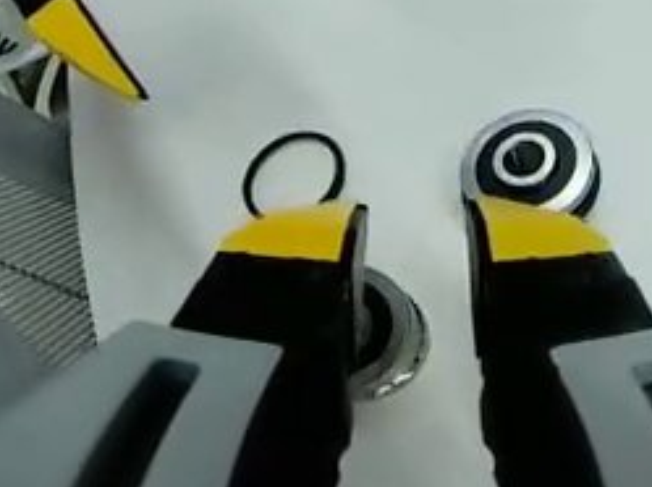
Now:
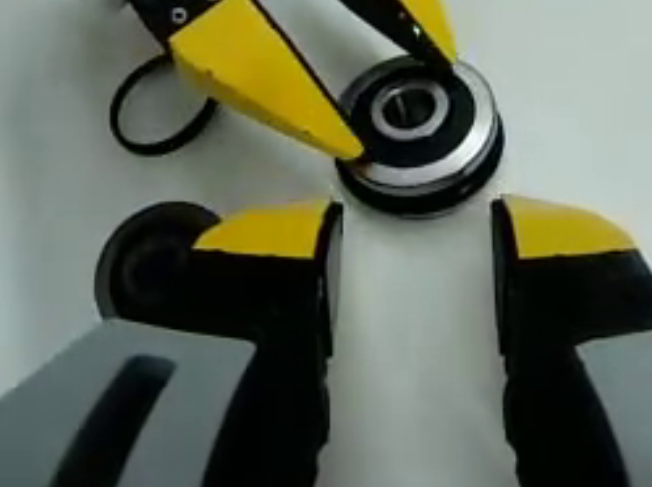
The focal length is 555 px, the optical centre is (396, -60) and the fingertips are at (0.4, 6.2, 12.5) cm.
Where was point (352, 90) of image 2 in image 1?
[473, 146]
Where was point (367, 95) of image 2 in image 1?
[488, 150]
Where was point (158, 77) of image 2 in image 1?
[283, 154]
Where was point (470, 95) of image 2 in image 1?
[569, 140]
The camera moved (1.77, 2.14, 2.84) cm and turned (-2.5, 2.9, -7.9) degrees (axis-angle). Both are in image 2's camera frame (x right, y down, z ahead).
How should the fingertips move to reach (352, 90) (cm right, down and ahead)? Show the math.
Match in image 1: (473, 146)
Lens distortion: small
Without the rotation = (473, 146) rotated by (2.5, -2.9, 7.9) degrees = (417, 125)
Shift in x = 417 - 352 = 65 px
Pixels from centre = 417 - 396 = 21 px
Depth = (focal length × move right - pixels from centre × move ahead) / shift = (555 × 1.77 - 21 × 2.84) / 65 = (982.35 - 59.64) / 65 = 922.71 / 65 = 14.2 cm
Right of the camera = (x - centre x) × depth / focal length = (352 - 396) × 14.2 / 555 = -1.1 cm
Down from the camera = (y - centre y) × depth / focal length = (90 - (-60)) × 14.2 / 555 = 3.8 cm
From the fingertips = (right, down, depth) - fingertips = (-1.1, 3.8, 14.2) - (0.4, 6.2, 12.5) = (-1.5, -2.4, 1.7) cm
Would closing now pinch that exact spot? no
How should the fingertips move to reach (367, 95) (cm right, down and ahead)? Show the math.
Match in image 1: (488, 150)
Lens distortion: too large to triangulate
Depth ≈ 13.7 cm
Right of the camera = (x - centre x) × depth / focal length = (367 - 396) × 13.7 / 555 = -0.7 cm
Down from the camera = (y - centre y) × depth / focal length = (95 - (-60)) × 13.7 / 555 = 3.8 cm
From the fingertips = (right, down, depth) - fingertips = (-0.7, 3.8, 13.7) - (0.4, 6.2, 12.5) = (-1.1, -2.4, 1.2) cm
Would closing now pinch that exact spot? no
